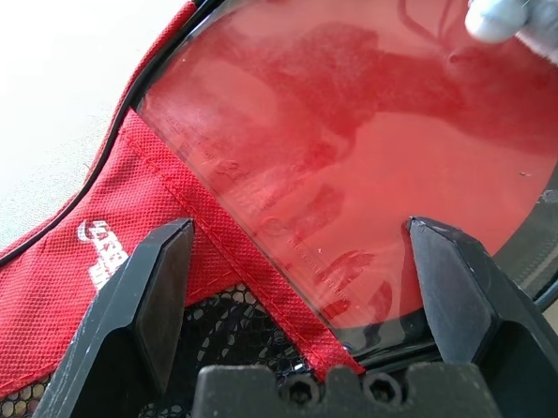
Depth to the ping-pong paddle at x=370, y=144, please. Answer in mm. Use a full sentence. The camera is separated from the ping-pong paddle at x=370, y=144 by 136 mm.
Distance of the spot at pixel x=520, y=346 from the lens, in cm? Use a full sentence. In this image, the depth of the spot at pixel x=520, y=346 is roughly 7.3 cm.
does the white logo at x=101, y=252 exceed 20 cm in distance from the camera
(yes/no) no
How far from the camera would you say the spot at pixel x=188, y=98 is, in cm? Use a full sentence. The spot at pixel x=188, y=98 has a depth from the camera of 15.1 cm.
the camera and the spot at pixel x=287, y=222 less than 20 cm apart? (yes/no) yes
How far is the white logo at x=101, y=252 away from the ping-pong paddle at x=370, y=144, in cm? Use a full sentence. The 3D distance between the white logo at x=101, y=252 and the ping-pong paddle at x=370, y=144 comes to 10.4 cm.
